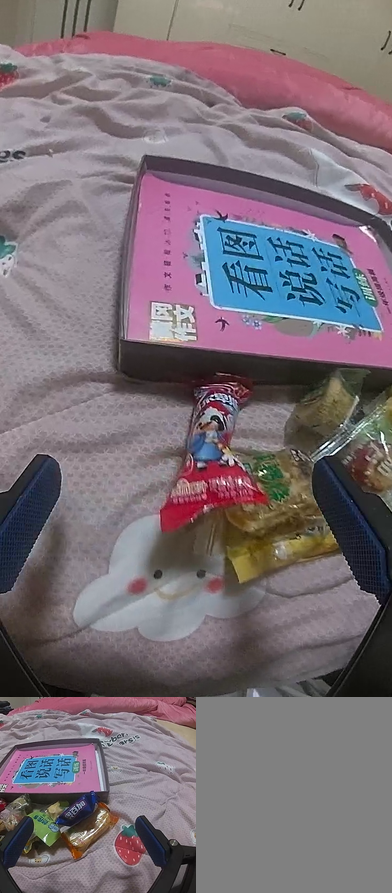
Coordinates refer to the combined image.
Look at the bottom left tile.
Question: Let's figure out how wide the blue packet at pixel column 79, row 811 is.
Answer: ~0.027 meters

Question: Compute the depth of the blue packet at pixel column 79, row 811 in camera coordinates.
Answer: ~0.162 meters

